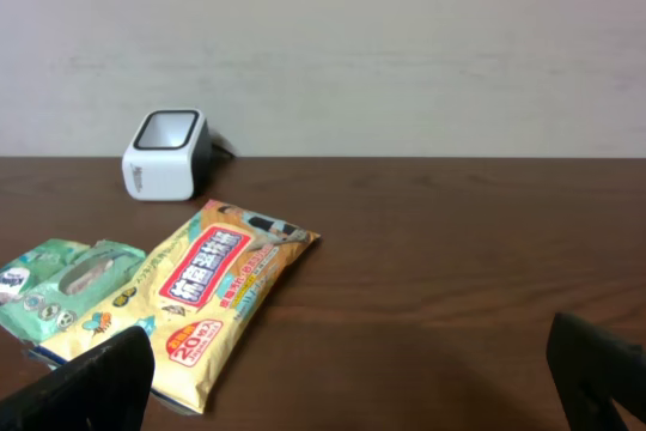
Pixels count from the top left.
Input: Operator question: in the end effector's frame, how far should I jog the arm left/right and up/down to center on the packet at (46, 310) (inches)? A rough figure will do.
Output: left 9 inches, down 5 inches
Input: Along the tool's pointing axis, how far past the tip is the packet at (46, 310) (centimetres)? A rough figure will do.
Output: ~16 centimetres
